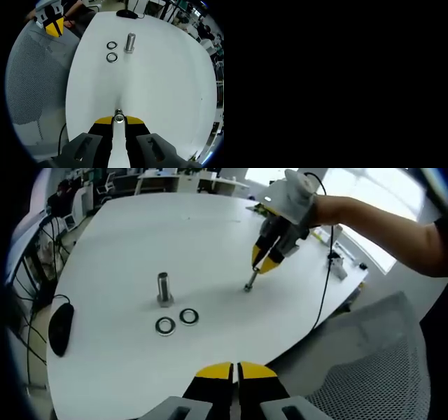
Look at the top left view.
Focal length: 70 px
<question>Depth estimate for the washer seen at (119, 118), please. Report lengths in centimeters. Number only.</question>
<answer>12.4</answer>
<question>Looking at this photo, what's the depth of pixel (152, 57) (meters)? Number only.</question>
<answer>0.214</answer>
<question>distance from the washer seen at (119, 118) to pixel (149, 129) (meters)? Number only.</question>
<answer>0.128</answer>
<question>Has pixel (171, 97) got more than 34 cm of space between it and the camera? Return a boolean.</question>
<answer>False</answer>
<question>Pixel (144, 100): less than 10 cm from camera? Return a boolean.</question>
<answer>False</answer>
